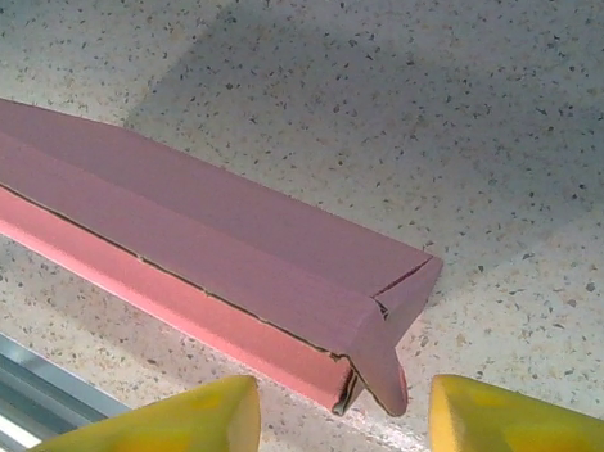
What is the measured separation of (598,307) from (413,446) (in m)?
0.11

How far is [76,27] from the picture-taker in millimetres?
311

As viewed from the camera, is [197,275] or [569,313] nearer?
[197,275]

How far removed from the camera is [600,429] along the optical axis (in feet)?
0.22

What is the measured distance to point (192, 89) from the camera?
282mm

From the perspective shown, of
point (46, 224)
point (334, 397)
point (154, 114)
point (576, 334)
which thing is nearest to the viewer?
point (334, 397)

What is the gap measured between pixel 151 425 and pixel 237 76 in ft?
0.75

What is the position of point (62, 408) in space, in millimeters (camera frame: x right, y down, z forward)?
(-144, 111, 315)

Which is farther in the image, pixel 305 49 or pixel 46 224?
pixel 305 49

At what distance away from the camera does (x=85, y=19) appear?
1.014 feet

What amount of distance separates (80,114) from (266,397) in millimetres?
198

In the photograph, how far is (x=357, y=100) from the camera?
0.25m

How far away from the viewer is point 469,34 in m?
0.23

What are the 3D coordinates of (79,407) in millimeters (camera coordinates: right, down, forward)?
(-133, 109, 311)

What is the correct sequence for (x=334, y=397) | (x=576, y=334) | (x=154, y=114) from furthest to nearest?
(x=154, y=114)
(x=576, y=334)
(x=334, y=397)

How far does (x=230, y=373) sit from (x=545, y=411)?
0.22 m

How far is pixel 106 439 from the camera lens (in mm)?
70

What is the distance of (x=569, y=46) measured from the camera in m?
0.21

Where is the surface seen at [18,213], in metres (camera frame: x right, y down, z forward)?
(-0.073, -0.003, 0.134)

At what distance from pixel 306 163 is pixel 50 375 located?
207 millimetres

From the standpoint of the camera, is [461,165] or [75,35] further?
[75,35]

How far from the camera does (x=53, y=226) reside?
0.13 m

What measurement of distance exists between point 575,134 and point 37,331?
0.32m
